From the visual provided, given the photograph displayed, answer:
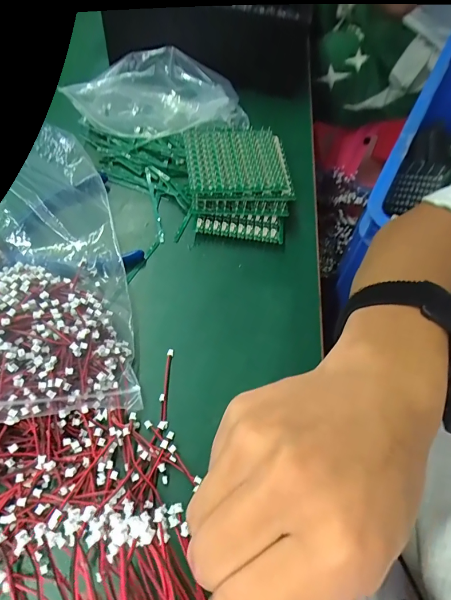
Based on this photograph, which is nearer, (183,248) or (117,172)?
(183,248)

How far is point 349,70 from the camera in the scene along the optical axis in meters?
0.977

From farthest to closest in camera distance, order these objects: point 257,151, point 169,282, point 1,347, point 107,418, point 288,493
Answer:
point 257,151
point 169,282
point 107,418
point 1,347
point 288,493

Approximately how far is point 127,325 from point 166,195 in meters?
0.150

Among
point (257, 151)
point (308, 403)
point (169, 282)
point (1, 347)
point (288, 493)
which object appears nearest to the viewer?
point (288, 493)

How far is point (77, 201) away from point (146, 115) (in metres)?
0.139

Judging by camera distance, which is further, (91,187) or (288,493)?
(91,187)

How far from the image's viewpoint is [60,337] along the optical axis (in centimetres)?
24.7

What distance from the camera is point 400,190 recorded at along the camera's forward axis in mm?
647

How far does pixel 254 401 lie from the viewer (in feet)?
0.498

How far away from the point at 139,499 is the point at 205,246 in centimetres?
20.8

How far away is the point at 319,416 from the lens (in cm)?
13.6

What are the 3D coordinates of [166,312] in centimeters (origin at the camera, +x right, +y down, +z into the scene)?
(-4.9, 1.0, 31.3)

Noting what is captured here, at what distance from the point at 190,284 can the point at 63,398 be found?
136 mm

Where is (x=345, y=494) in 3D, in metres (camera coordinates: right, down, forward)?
(0.036, 0.058, 0.111)

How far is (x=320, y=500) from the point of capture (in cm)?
11.0

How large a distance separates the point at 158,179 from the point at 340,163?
1.148 m

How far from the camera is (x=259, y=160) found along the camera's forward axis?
0.356 meters

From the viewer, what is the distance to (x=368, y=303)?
0.214 metres

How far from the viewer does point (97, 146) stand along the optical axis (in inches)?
15.49

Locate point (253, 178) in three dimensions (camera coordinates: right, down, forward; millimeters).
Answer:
(26, -111, 342)

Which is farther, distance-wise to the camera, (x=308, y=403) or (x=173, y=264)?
(x=173, y=264)
